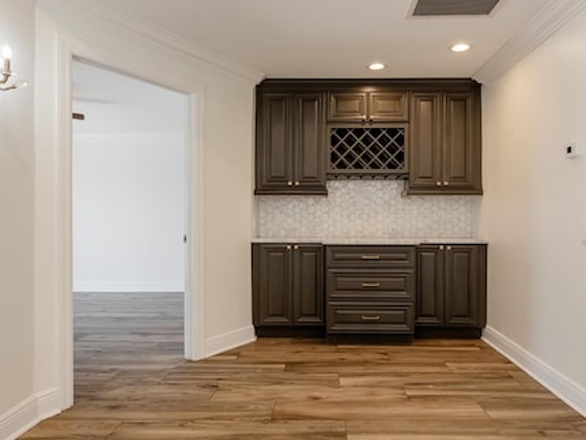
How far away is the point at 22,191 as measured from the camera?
99.5 inches

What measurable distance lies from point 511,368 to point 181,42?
3.42 m

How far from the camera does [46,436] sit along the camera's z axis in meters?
2.44

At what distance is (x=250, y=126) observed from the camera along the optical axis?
14.2ft

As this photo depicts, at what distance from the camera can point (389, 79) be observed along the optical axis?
433 centimetres

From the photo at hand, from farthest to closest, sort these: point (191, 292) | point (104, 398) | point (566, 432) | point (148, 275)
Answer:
1. point (148, 275)
2. point (191, 292)
3. point (104, 398)
4. point (566, 432)

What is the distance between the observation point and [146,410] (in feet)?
8.97

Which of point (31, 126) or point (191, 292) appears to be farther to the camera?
point (191, 292)

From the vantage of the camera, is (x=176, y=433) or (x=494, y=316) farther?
(x=494, y=316)

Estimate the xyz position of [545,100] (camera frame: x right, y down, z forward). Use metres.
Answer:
(1.68, -0.80, 2.95)

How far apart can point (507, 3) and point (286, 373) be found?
283 centimetres

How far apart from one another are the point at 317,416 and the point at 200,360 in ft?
4.58

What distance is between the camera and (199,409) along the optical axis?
8.94 feet

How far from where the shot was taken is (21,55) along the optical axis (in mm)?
2512

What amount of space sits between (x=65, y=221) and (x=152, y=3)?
4.60 feet

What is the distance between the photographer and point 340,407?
2675mm

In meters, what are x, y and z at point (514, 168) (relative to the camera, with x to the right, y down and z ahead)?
(1.74, -0.40, 3.49)

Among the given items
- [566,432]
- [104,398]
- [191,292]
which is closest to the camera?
[566,432]

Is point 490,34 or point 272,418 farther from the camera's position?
point 490,34

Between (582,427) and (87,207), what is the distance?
7.18 metres

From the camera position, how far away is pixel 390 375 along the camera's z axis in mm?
3224

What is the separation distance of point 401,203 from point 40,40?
3295 mm

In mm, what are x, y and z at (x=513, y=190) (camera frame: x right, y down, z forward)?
(1746, -236, 3531)
